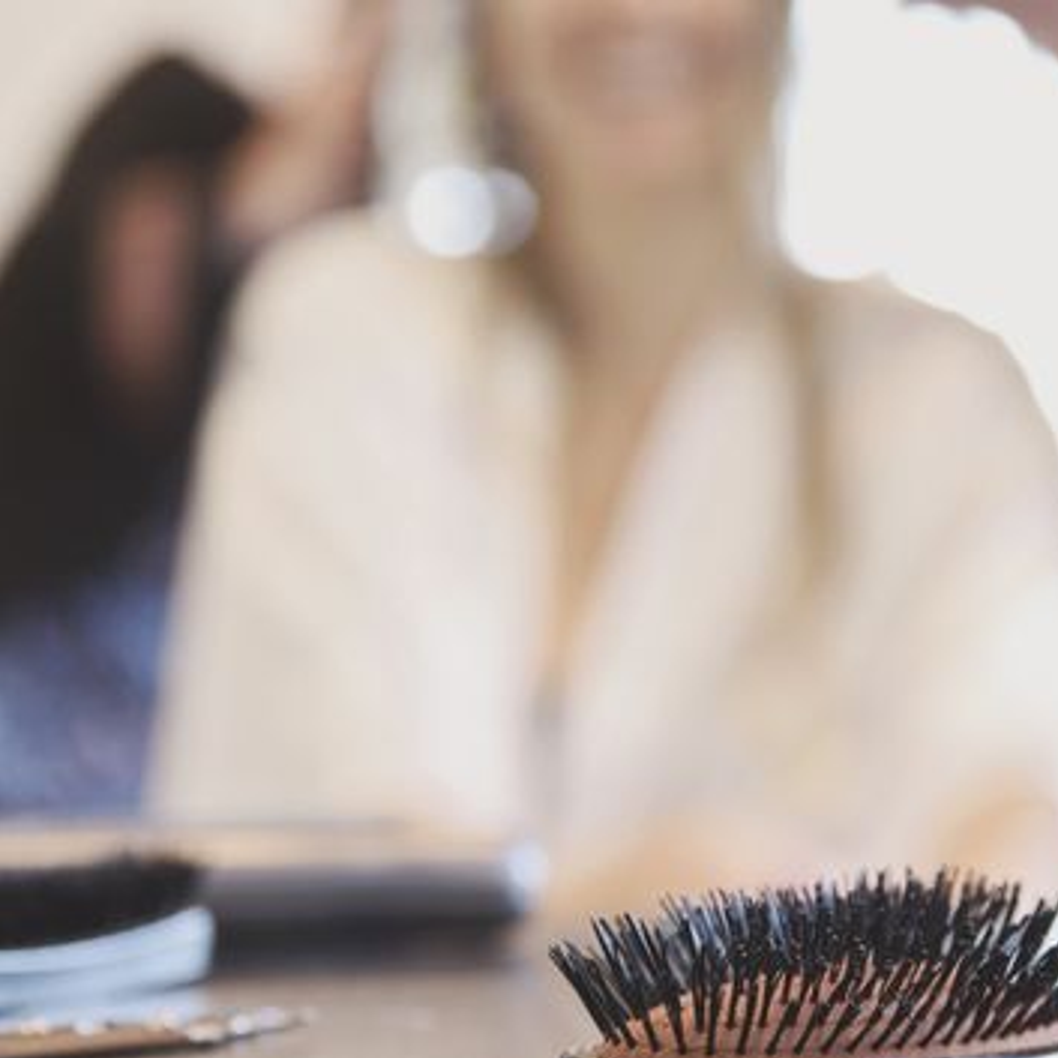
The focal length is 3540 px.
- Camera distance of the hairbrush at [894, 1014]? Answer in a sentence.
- I'd estimate 0.65 m.
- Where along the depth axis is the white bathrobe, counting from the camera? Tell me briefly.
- Approximately 1.97 m.
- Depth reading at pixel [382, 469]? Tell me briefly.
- Depth: 2.08 m.
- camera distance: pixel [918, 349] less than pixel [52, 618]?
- yes
